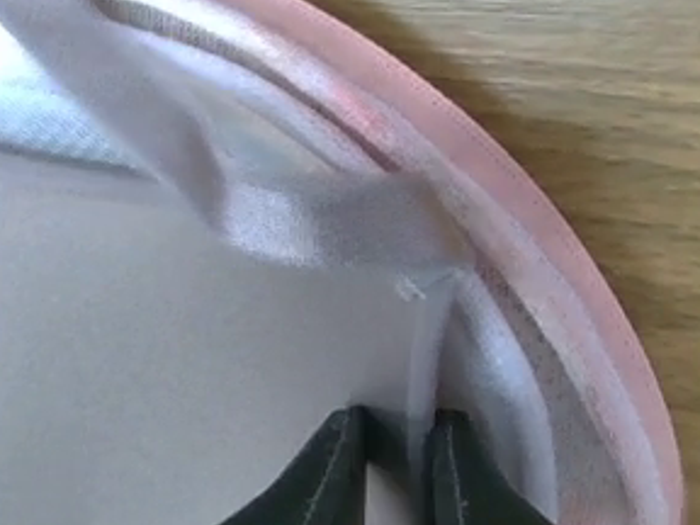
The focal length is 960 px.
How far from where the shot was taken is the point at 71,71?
14.2 cm

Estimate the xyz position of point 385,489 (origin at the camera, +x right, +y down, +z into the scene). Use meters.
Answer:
(0.005, 0.034, 0.142)

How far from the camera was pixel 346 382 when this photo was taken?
0.14 m

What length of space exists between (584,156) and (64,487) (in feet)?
0.33

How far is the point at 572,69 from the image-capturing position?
0.14m

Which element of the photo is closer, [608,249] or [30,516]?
[608,249]

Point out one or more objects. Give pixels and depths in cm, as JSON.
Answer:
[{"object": "bra cup", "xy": [66, 377], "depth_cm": 15.8}]

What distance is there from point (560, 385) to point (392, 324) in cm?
2.5

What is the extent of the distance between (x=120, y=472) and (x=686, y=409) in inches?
3.64

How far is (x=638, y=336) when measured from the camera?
0.483ft

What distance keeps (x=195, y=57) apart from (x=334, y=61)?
21 millimetres

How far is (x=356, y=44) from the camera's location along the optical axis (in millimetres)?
138

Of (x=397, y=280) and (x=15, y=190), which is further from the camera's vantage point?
(x=15, y=190)

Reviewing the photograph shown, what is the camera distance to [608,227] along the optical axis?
0.473 ft

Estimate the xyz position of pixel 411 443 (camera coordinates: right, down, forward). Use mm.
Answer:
(9, 26, 137)

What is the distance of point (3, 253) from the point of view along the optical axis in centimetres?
15.9

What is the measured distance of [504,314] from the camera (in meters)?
0.13
